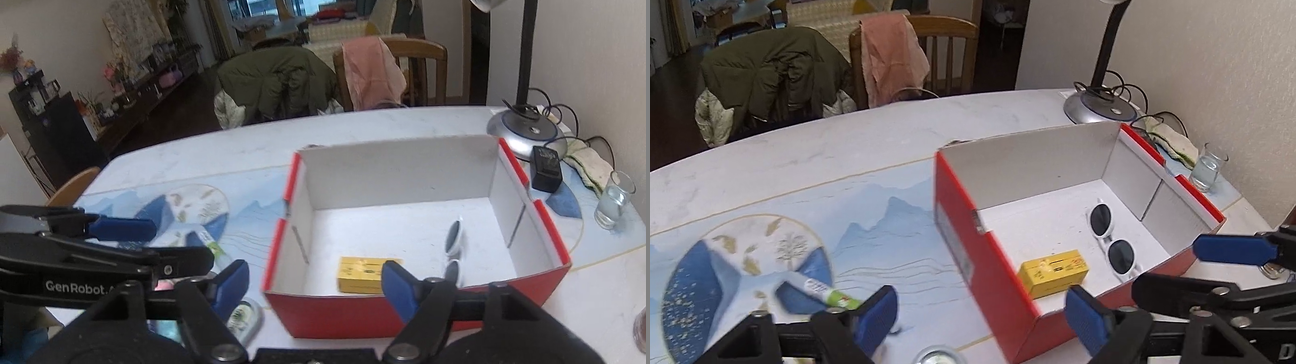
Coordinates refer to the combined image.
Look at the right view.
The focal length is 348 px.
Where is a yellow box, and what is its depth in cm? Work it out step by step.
Pixel: (1053, 272)
Opposite edges: (1047, 255), (1060, 292)
Size in the image = √((1060 - 1047)² + (292 - 255)²) = 39 px
Real size ≈ 4.3 cm
Depth = focal length · real size / size in the image = 348 · 4.3 / 39 = 38.4 cm
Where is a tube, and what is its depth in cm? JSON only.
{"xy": [819, 291], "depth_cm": 32.4}
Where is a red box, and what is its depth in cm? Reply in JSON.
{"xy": [986, 270], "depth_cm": 30.6}
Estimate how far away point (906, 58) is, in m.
1.075
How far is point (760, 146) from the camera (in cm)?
50.3
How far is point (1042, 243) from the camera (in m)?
0.424
